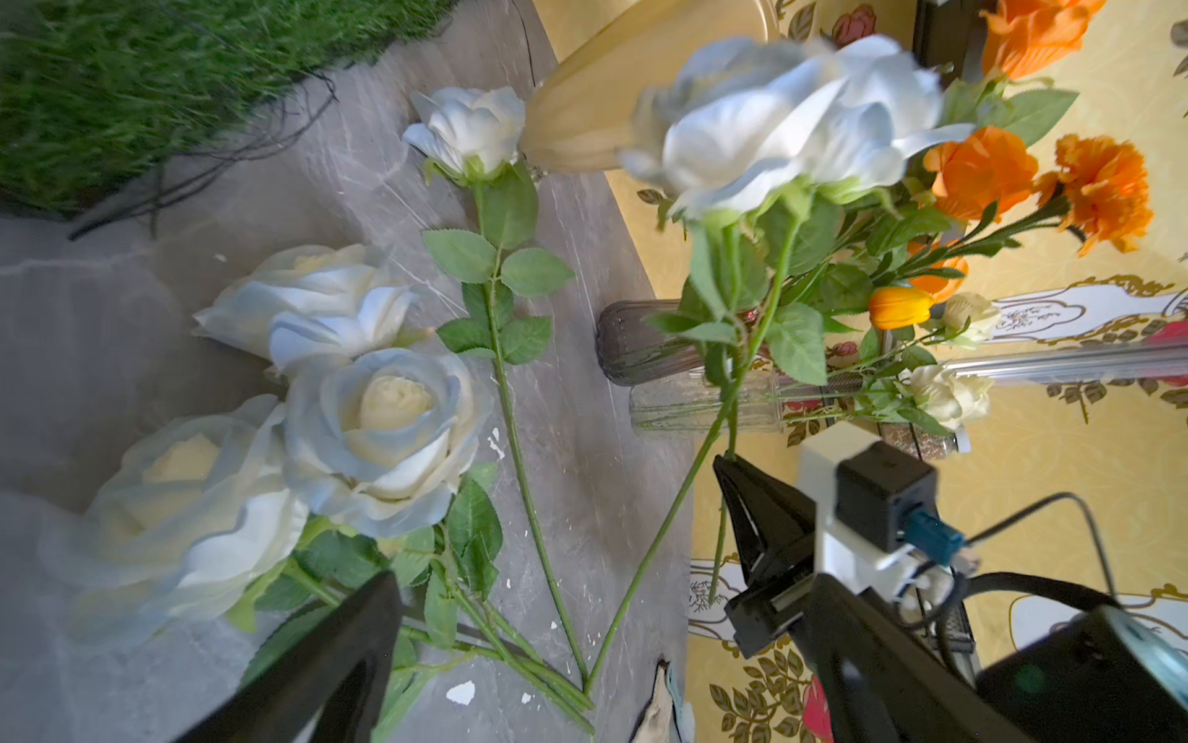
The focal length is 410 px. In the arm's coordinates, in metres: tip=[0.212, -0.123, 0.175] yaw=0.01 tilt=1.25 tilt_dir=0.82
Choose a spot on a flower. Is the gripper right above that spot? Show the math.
Flower: at (385, 419)
Spot straight below the gripper: (291, 561)
Error right in the image ≈ 0.012 m
Error up in the image ≈ 0.047 m
Image right, in the arm's axes = (cos(yaw), sin(yaw)) = (cos(0.01), sin(0.01)) = (1.000, 0.010)
Image up, in the arm's axes = (-sin(yaw), cos(yaw)) = (-0.010, 1.000)
Move = error right * image right + error up * image up = 0.012 * (1.000, 0.010) + 0.047 * (-0.010, 1.000) = (0.012, 0.047) m
Goal = tip + move = (0.212, -0.123) + (0.012, 0.047) = (0.224, -0.076) m
Length of the move = sqrt(0.012^2 + 0.047^2) = 0.049 m
Lined up (within 0.02 m)? 0.049 >= 0.02, so no
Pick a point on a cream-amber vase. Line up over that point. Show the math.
Cream-amber vase: at (633, 57)
Spot straight below the gripper: (291, 561)
Error right in the image ≈ 0.104 m
Error up in the image ≈ 0.278 m
Image right, in the arm's axes = (cos(yaw), sin(yaw)) = (cos(0.01), sin(0.01)) = (1.000, 0.010)
Image up, in the arm's axes = (-sin(yaw), cos(yaw)) = (-0.010, 1.000)
Move = error right * image right + error up * image up = 0.104 * (1.000, 0.010) + 0.278 * (-0.010, 1.000) = (0.101, 0.279) m
Goal = tip + move = (0.212, -0.123) + (0.101, 0.279) = (0.313, 0.156) m
Length of the move = sqrt(0.101^2 + 0.279^2) = 0.297 m
Lined up before the move (within 0.02 m)? 0.297 >= 0.02, so no
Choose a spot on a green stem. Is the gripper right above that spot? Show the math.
Green stem: at (501, 369)
Spot straight below the gripper: (291, 561)
Error right in the image ≈ 0.164 m
Error up in the image ≈ 0.111 m
Image right, in the arm's axes = (cos(yaw), sin(yaw)) = (cos(0.01), sin(0.01)) = (1.000, 0.010)
Image up, in the arm's axes = (-sin(yaw), cos(yaw)) = (-0.010, 1.000)
Move = error right * image right + error up * image up = 0.164 * (1.000, 0.010) + 0.111 * (-0.010, 1.000) = (0.163, 0.113) m
Goal = tip + move = (0.212, -0.123) + (0.163, 0.113) = (0.375, -0.010) m
Length of the move = sqrt(0.163^2 + 0.113^2) = 0.198 m
Lined up (within 0.02 m)? 0.198 >= 0.02, so no
